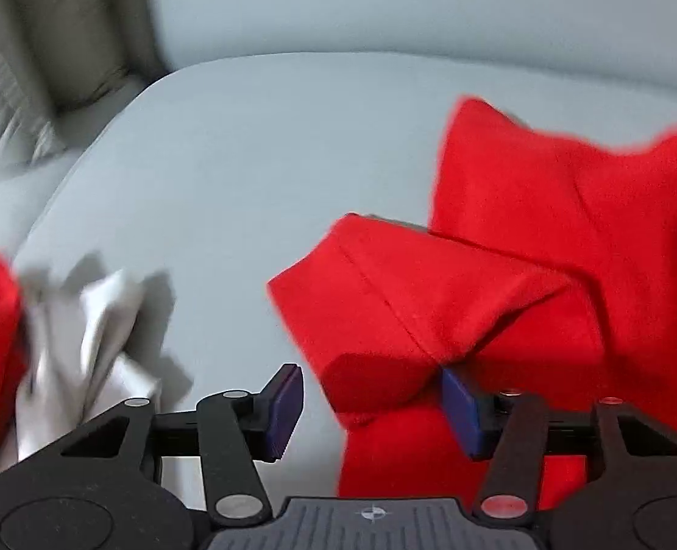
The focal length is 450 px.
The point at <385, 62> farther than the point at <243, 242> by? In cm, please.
roughly 5.5 cm
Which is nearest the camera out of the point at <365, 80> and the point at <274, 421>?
the point at <274, 421>
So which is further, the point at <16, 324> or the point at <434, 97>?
the point at <434, 97>
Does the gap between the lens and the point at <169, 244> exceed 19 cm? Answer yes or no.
yes
